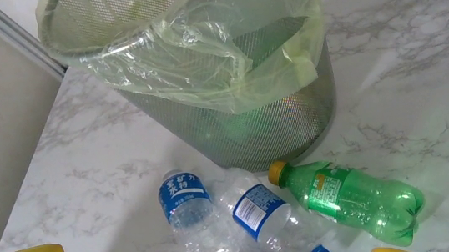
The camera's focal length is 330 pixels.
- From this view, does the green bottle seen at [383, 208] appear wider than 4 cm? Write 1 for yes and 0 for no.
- 1
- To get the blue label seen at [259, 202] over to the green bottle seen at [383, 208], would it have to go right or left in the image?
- right
